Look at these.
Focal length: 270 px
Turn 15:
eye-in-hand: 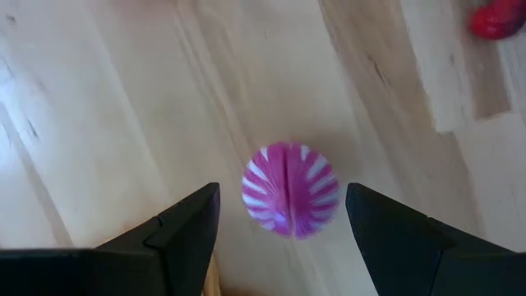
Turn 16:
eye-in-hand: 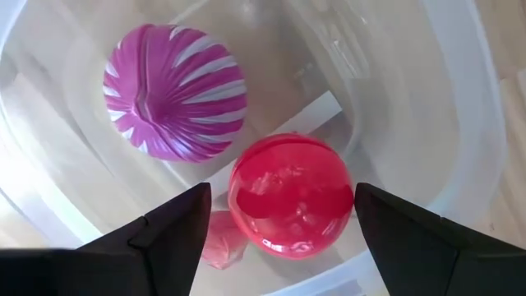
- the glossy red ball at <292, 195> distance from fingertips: 0.9 centimetres
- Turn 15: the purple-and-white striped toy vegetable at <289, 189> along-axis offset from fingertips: 1.4 centimetres
